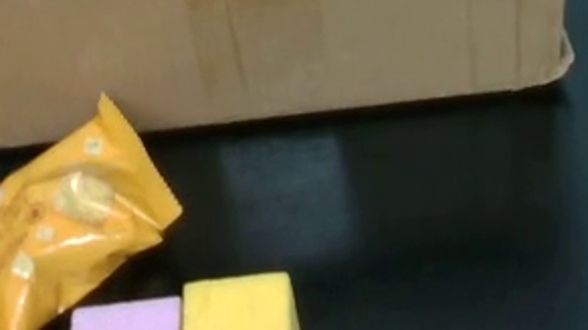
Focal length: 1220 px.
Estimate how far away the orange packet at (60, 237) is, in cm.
45.6
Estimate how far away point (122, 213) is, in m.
0.458
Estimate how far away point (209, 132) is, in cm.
51.8
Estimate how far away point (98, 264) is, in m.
0.456
